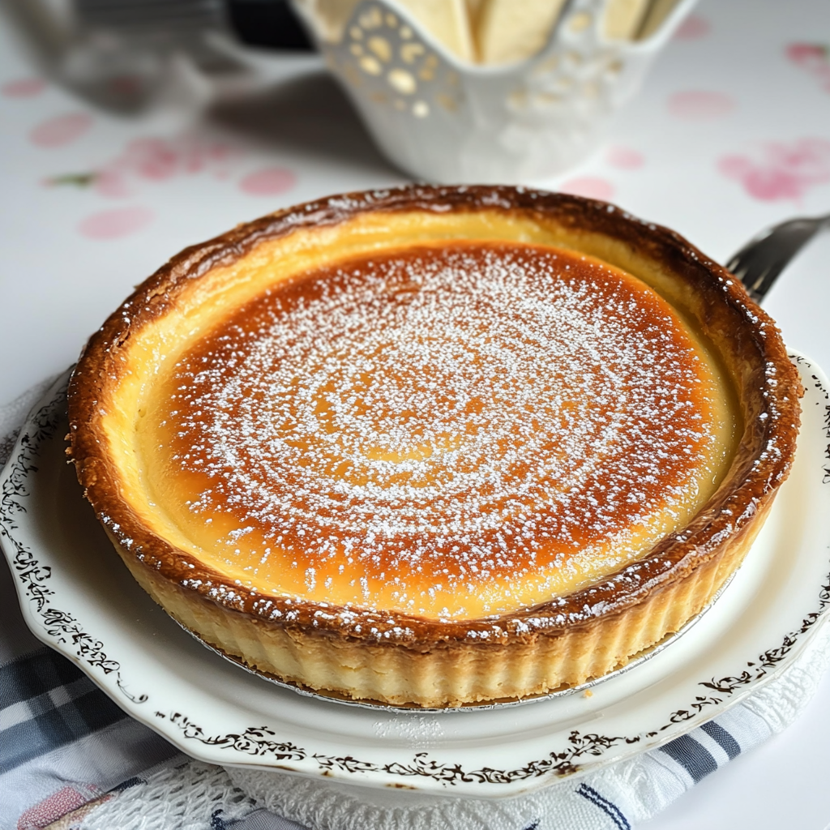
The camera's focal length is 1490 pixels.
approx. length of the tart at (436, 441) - 235mm
